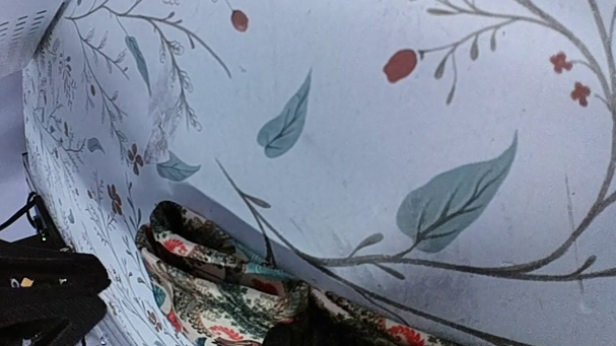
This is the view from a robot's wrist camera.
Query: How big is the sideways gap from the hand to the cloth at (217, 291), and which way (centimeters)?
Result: left: 2.3
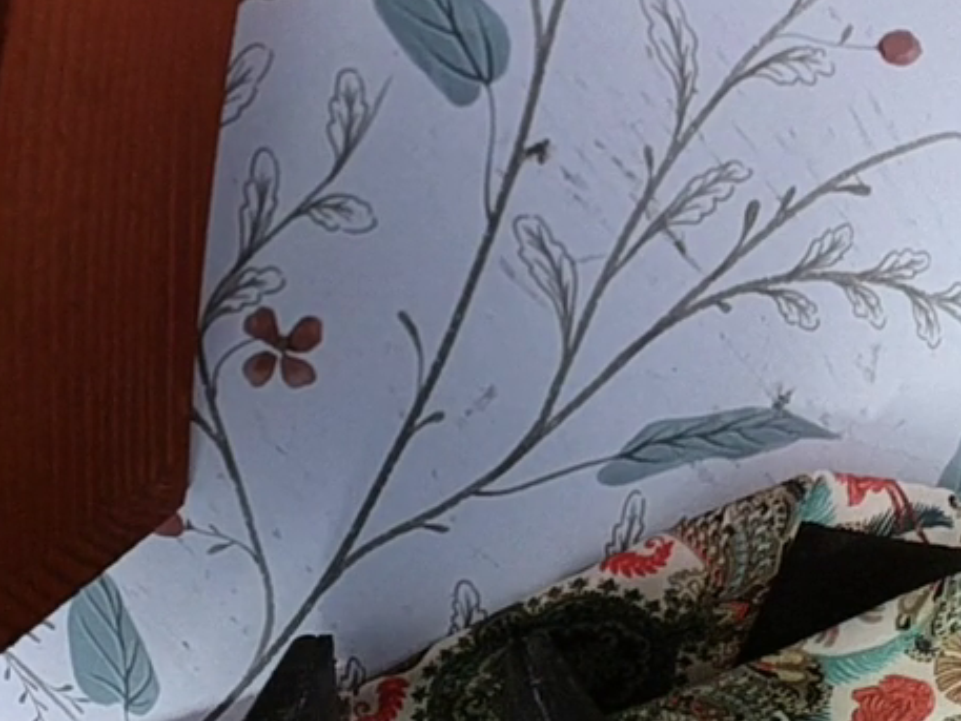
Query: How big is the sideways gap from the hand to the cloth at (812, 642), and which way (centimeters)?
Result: right: 5.3
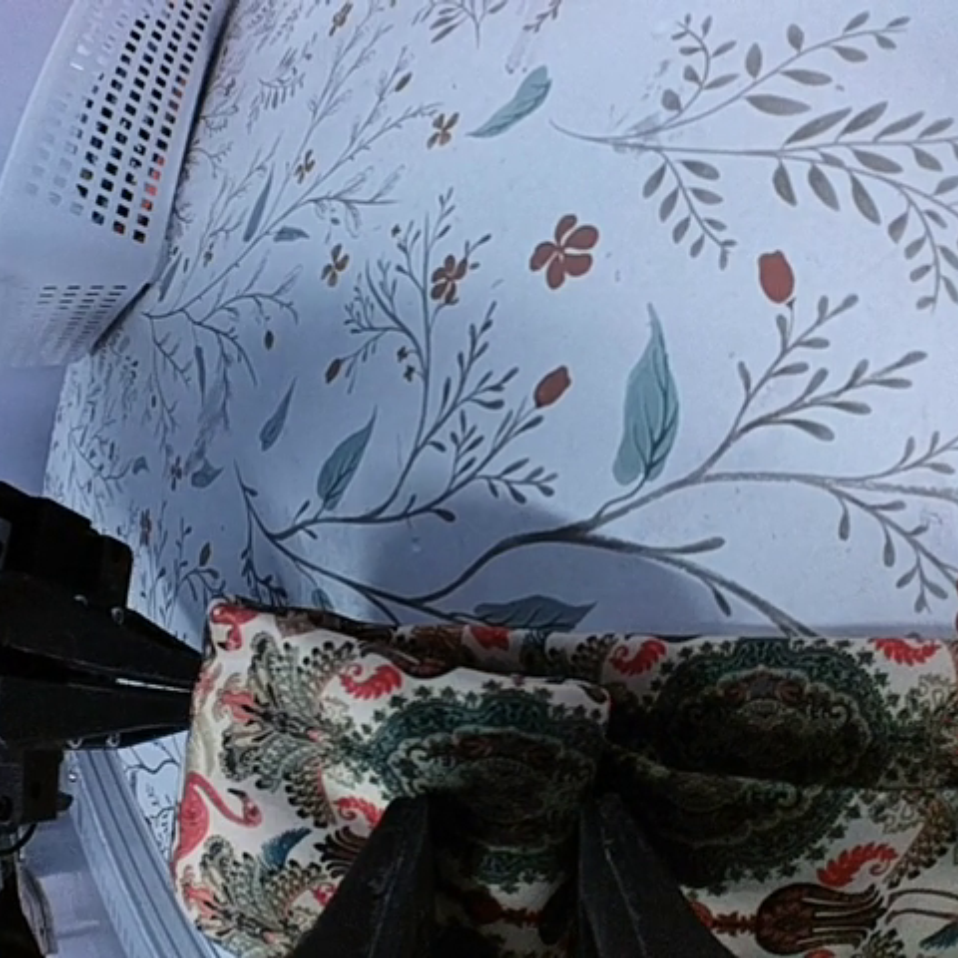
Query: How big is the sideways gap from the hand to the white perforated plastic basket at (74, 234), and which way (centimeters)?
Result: left: 21.4
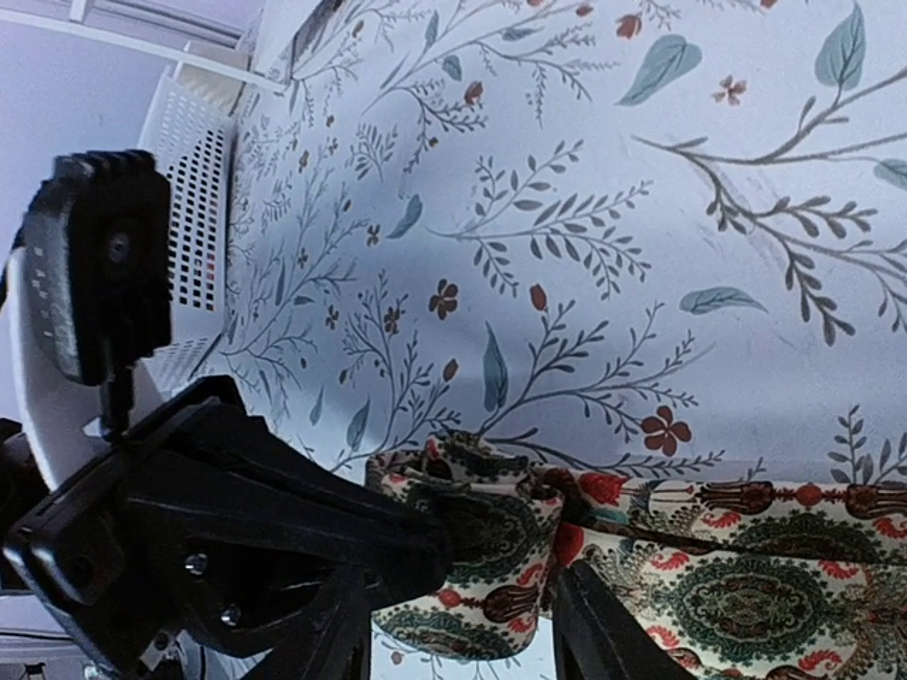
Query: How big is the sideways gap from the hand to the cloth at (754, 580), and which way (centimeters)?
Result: right: 7.3
